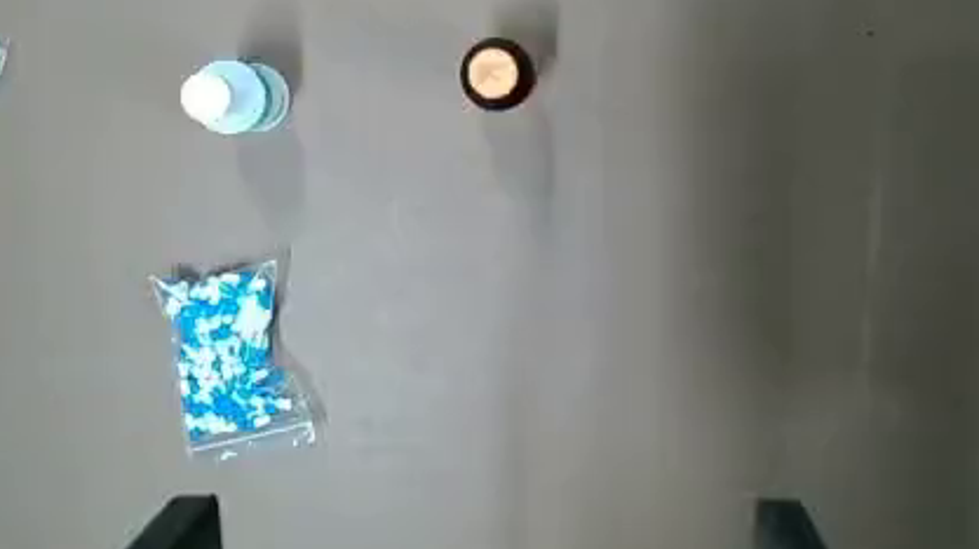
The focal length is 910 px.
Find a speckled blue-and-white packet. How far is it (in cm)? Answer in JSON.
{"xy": [242, 400], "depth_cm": 65.1}
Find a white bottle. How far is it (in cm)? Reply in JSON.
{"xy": [233, 99], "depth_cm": 54.5}
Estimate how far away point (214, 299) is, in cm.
63.8
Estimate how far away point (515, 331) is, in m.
0.65
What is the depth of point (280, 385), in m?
0.65
